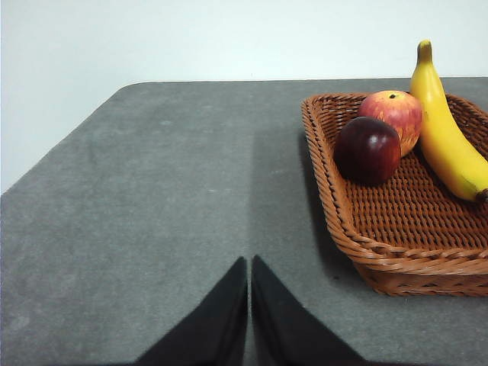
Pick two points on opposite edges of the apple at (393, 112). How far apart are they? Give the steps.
Real span ~ 6.6 cm
Edge pixels: (373, 93), (418, 136)
Apparent span = sqrt((418 - 373)**2 + (136 - 93)**2) = 62 px
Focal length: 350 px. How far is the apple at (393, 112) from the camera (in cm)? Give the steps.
Distance = focal length * real span / apparent span = 350 * 6.6 / 62 = 37.3 cm
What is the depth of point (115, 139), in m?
0.478
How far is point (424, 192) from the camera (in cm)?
33.8
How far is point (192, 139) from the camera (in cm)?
47.3
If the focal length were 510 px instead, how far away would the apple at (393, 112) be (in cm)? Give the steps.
Distance = focal length * real span / apparent span = 510 * 6.6 / 62 = 54.3 cm
